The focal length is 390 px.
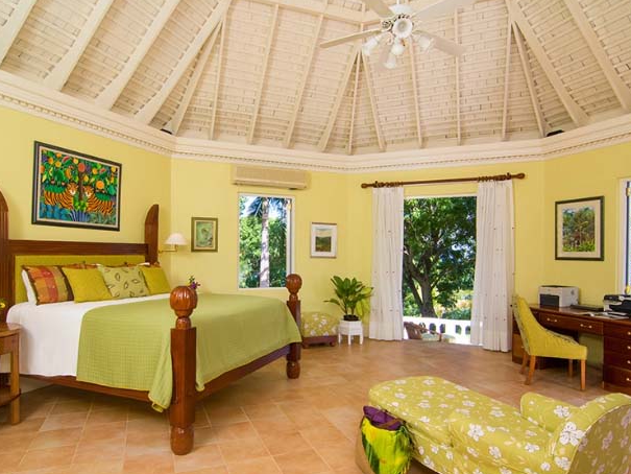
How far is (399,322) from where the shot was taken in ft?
22.0

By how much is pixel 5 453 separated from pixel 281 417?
6.80 feet

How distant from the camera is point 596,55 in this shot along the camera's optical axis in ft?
15.8

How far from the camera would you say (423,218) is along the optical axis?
8796 mm

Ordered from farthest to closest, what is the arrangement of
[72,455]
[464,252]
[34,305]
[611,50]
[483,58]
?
[464,252], [483,58], [611,50], [34,305], [72,455]

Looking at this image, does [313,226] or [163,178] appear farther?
[313,226]

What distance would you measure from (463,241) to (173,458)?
7329 millimetres

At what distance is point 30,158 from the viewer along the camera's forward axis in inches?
161

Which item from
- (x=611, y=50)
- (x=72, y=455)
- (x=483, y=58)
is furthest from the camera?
(x=483, y=58)

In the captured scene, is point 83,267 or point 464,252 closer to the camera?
point 83,267

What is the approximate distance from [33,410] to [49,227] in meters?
1.87

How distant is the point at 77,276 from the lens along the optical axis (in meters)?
3.95

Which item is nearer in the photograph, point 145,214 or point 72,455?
point 72,455

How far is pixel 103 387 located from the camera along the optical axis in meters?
3.09

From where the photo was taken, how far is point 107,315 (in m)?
3.20

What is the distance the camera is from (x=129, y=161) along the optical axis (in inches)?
208

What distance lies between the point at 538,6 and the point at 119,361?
5962 millimetres

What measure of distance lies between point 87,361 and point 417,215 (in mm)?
7194

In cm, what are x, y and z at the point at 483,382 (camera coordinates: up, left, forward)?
(-169, -195, 455)

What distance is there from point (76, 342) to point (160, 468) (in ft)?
4.31

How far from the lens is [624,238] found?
5.06 metres

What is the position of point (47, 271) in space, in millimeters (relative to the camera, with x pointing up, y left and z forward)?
(-350, 2671, 3879)

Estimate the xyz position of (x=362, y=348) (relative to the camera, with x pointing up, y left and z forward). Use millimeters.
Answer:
(-1759, -742, 6187)
